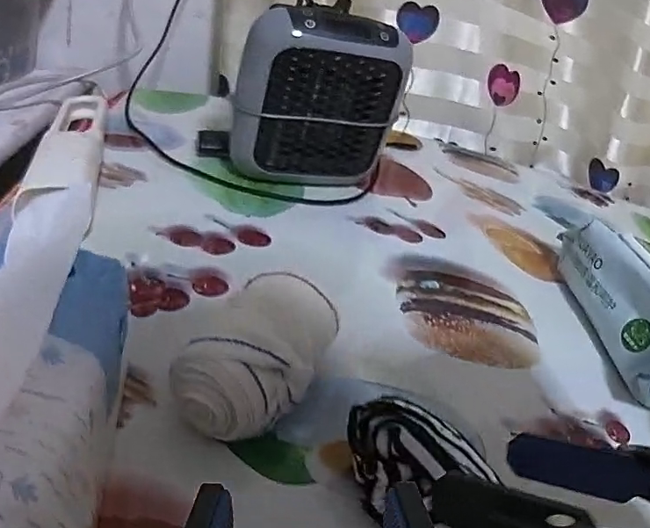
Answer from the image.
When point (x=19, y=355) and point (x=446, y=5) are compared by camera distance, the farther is point (x=446, y=5).
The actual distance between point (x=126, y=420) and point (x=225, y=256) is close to thirteen centimetres.
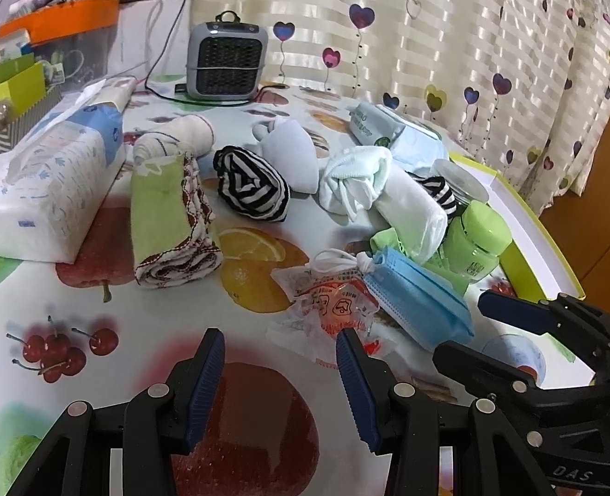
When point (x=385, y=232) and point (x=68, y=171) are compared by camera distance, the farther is point (x=385, y=232).
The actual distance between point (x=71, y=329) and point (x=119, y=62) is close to seventy-two centimetres.
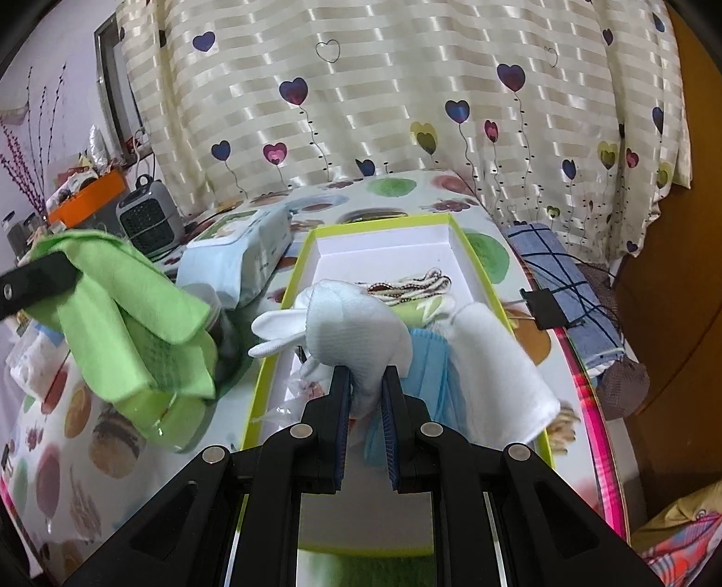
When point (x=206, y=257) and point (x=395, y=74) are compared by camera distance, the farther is point (x=395, y=74).
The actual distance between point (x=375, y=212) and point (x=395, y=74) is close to thirty-two centimetres.
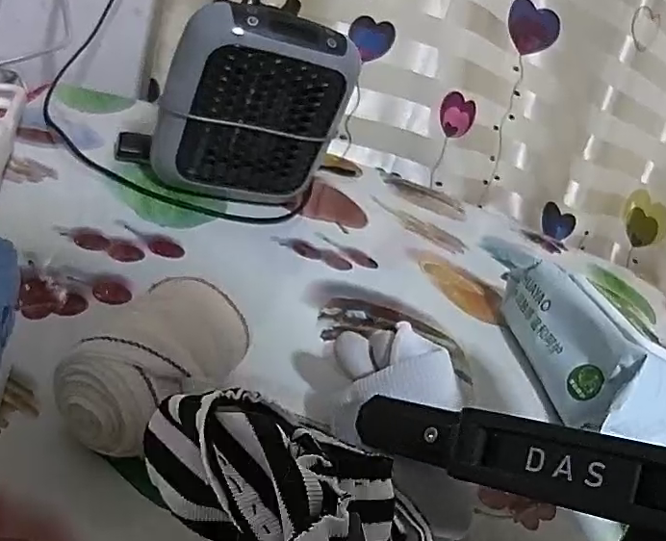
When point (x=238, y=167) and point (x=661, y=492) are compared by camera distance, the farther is point (x=238, y=167).
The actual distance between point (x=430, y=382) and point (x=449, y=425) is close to five centimetres.
